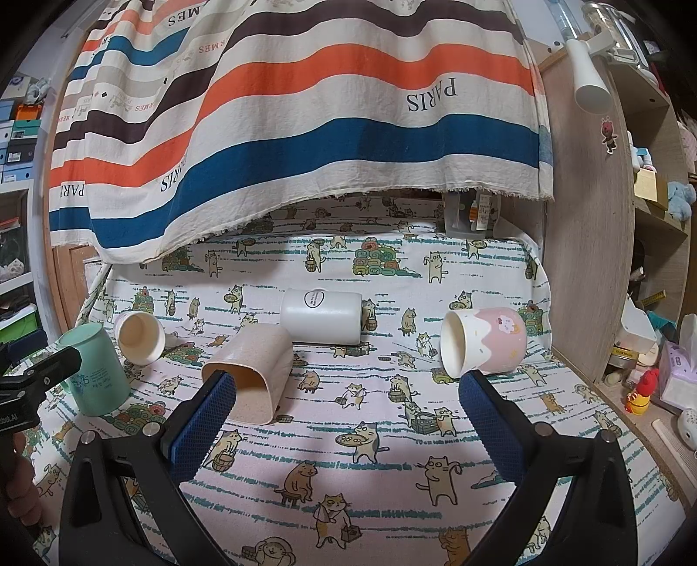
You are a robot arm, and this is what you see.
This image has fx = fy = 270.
Along its longest axis, the white cup near <322, 315> measures 11.0 centimeters.
The white cup near <322, 315> is roughly 7.8 centimeters across.
The small paper cup near <140, 337> has a depth from the camera of 31.3 centimeters.
The distance from the small paper cup near <140, 337> to the white cup near <322, 315> is 28.8 centimeters.
